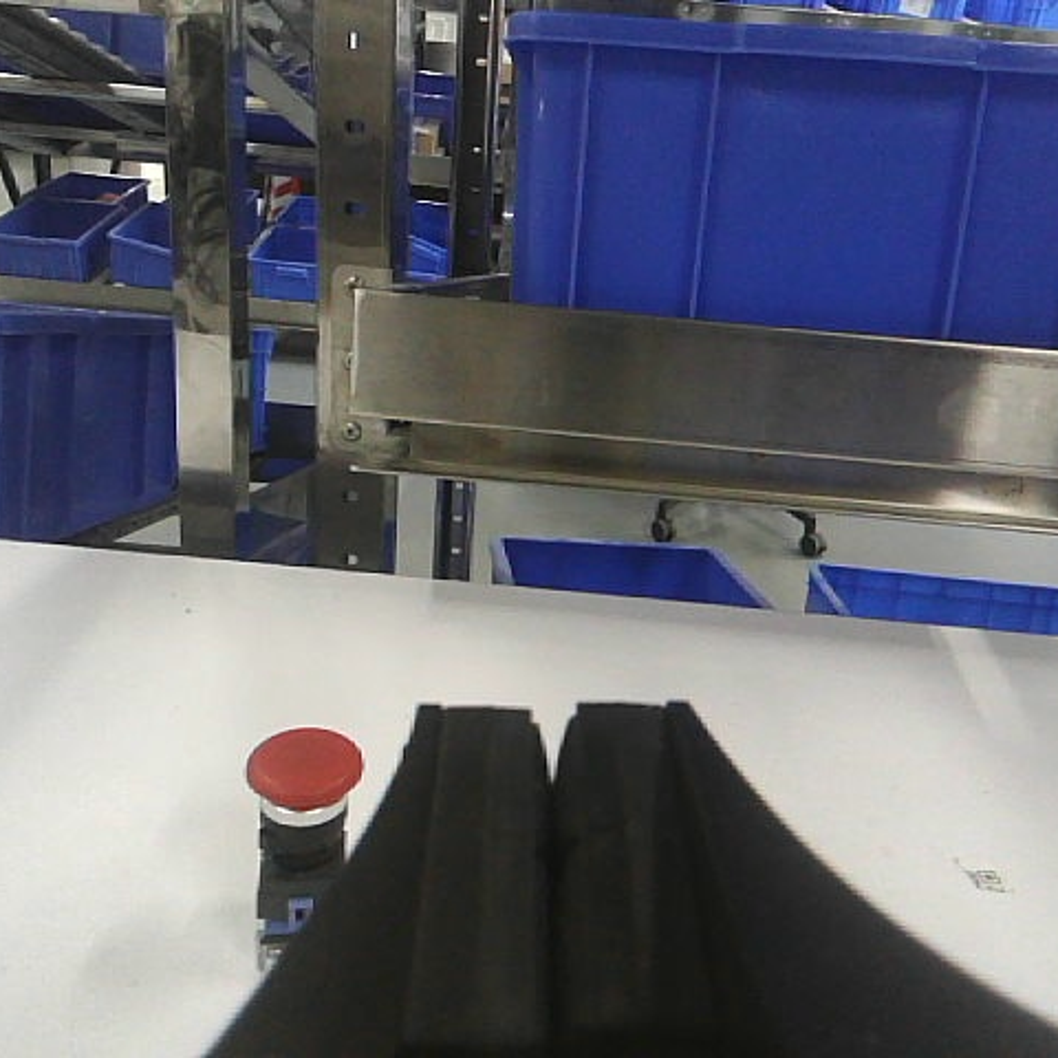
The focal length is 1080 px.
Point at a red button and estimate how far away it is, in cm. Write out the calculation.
Position in the image: (300, 770)
Edge pixels: (247, 769), (362, 769)
Apparent size = 362 - 247 = 115 px
Actual size ≈ 3.7 cm
Distance = focal length × actual size / apparent size = 1080 × 3.7 / 115 = 34.7 cm
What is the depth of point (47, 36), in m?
0.846
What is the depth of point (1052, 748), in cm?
53.7
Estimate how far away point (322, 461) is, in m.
0.757
